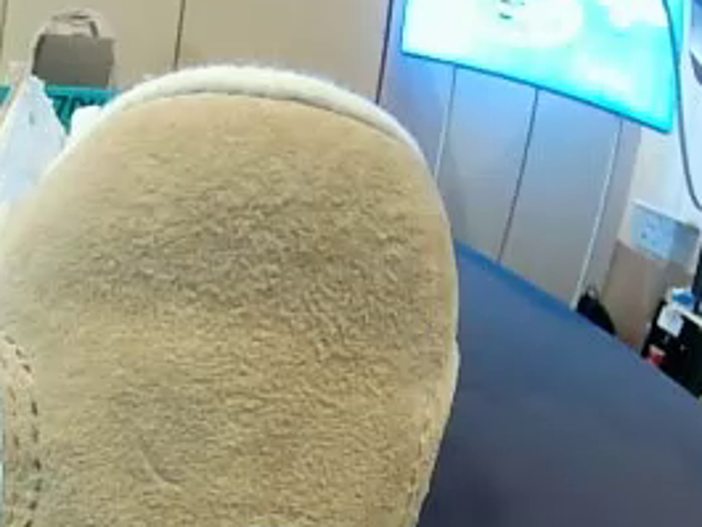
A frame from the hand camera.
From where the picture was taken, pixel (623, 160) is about 2.79 meters away.
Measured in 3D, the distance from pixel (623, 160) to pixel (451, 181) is 1.13 meters.
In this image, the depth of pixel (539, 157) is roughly 2.58 meters.
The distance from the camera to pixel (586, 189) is 2.68 meters.
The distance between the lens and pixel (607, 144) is 2.61 meters.
